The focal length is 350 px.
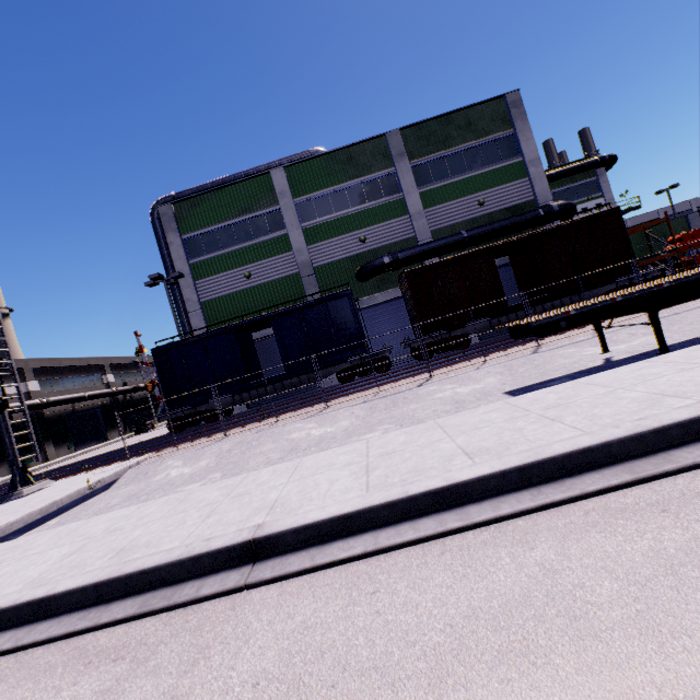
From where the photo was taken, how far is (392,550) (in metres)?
3.17

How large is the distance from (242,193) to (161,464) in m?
18.4

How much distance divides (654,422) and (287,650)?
3.90 metres

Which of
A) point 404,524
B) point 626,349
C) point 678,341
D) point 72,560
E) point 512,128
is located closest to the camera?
point 404,524

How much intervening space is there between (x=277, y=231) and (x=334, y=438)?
18.1 m

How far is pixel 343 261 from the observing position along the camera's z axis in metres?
23.2

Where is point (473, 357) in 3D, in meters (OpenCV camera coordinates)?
(4.98, 0.29, 14.16)

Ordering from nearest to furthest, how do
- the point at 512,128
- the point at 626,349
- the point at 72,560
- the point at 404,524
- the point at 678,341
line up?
the point at 404,524 → the point at 72,560 → the point at 678,341 → the point at 626,349 → the point at 512,128

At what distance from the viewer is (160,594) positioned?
3.48 metres

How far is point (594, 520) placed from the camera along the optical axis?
2.79m

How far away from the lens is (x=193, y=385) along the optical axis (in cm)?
1845

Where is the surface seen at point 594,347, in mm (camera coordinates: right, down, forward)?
(7841, -88, 11227)

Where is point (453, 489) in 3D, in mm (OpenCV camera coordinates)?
(1045, 1409, 3537)

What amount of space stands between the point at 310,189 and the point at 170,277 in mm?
10860

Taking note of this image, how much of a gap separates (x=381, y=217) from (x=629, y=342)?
1650cm

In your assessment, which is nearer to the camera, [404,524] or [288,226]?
[404,524]

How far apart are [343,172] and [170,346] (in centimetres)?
1552

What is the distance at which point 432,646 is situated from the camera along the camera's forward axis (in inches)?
82.2

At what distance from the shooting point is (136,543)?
179 inches

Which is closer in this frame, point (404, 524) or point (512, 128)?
point (404, 524)

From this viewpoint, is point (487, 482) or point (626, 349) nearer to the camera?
point (487, 482)

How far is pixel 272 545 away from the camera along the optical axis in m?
3.62

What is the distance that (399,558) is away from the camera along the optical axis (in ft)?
9.96
